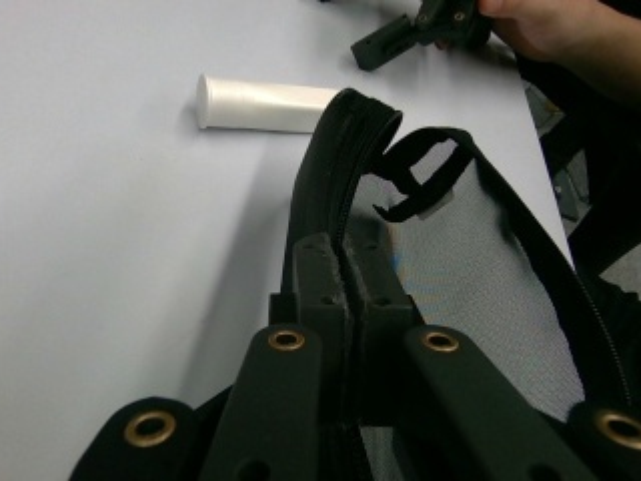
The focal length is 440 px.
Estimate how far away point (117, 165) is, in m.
0.20
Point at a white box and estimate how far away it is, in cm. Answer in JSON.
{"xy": [267, 103], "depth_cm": 22.5}
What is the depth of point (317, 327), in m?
0.08
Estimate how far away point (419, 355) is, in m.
0.07
